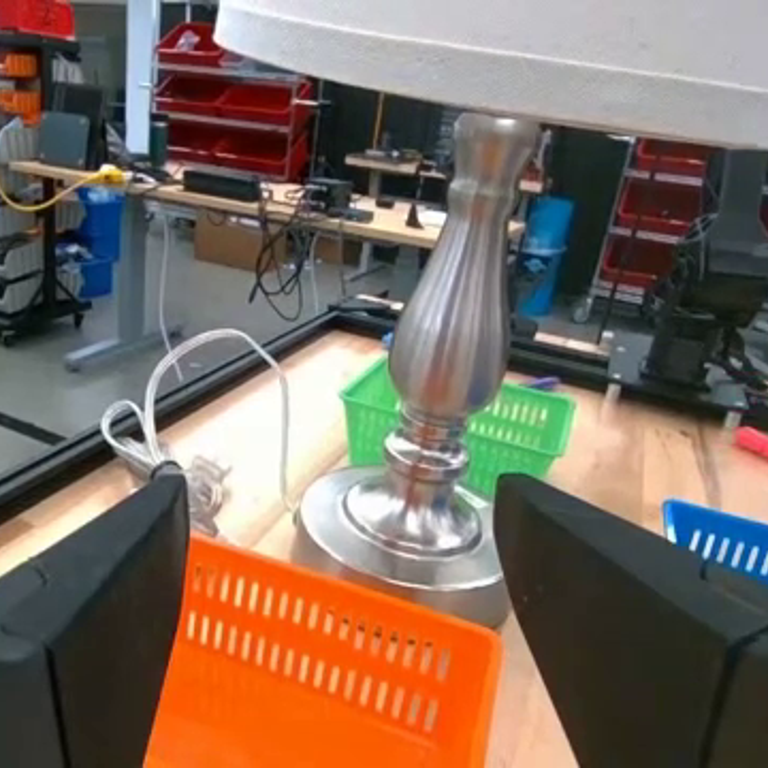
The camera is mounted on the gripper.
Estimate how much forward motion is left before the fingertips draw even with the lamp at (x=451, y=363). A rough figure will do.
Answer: Approx. 219 mm
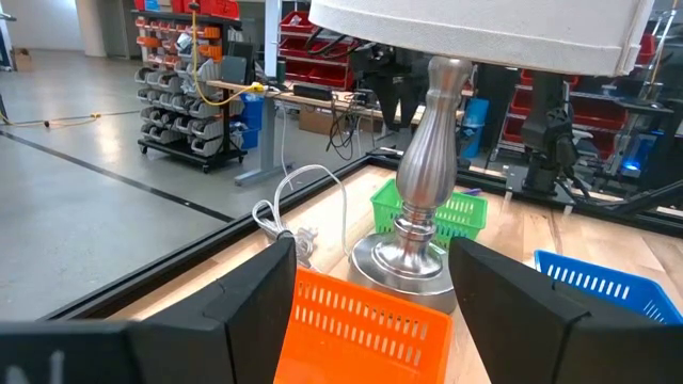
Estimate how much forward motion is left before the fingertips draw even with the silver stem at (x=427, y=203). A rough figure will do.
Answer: Approx. 221 mm
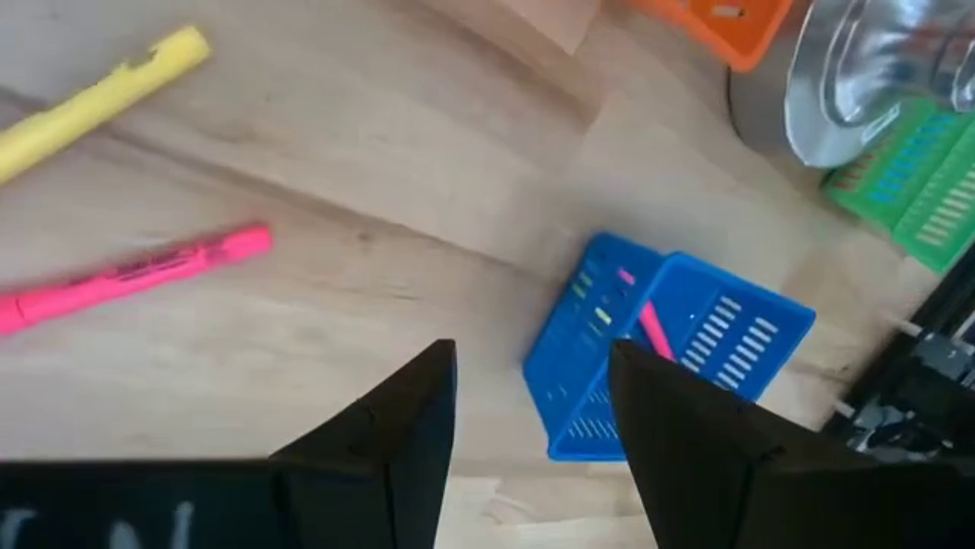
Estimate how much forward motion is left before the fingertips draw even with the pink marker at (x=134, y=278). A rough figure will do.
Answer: Approx. 56 mm
